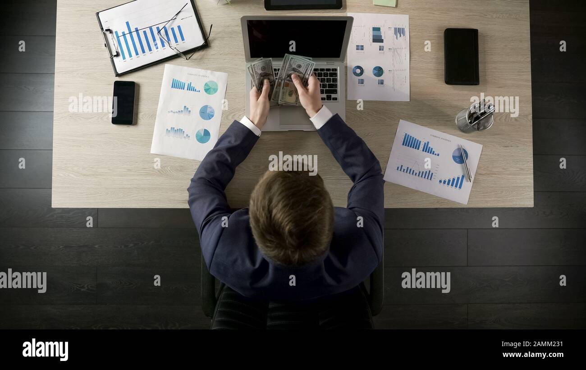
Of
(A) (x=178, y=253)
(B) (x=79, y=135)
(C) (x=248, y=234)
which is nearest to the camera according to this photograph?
(C) (x=248, y=234)

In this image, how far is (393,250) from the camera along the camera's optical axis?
175cm

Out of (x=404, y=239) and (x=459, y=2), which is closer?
(x=459, y=2)

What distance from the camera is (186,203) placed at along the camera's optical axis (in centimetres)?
116

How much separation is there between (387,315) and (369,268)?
2.86ft

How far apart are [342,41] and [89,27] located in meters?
0.90

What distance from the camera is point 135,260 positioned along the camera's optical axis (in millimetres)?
1709

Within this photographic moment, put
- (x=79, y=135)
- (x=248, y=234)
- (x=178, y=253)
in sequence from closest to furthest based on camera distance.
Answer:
(x=248, y=234) → (x=79, y=135) → (x=178, y=253)

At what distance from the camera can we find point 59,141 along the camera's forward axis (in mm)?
1159

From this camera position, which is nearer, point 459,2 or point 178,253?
point 459,2

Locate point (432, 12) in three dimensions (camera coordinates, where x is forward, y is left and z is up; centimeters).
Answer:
(121, -51, 64)

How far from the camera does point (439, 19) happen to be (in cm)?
121

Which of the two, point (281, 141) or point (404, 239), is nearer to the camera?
point (281, 141)

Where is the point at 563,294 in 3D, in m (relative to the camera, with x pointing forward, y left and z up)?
(1.80, -1.48, -0.60)

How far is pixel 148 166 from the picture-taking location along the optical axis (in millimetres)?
1158

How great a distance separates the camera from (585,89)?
183 centimetres

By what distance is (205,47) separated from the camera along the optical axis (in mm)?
1181

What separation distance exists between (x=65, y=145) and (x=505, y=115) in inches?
62.2

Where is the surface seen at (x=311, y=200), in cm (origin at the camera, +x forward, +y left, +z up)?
(80, -5, -4)

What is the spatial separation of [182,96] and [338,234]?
2.38ft

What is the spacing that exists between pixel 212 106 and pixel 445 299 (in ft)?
5.01

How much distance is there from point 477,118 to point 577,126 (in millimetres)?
1173

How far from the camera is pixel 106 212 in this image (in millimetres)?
1730
